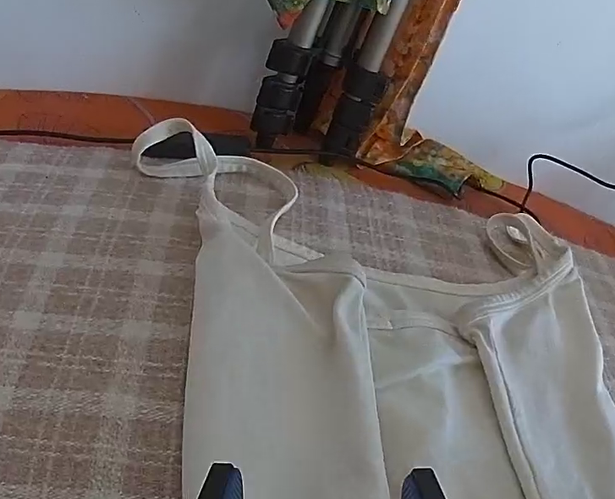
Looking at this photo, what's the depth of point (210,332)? I'd say 20.2 centimetres.
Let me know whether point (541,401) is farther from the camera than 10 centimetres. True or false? true
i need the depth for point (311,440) It's roughly 18.0 centimetres from the lens.
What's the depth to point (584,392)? 23.4 centimetres from the camera.
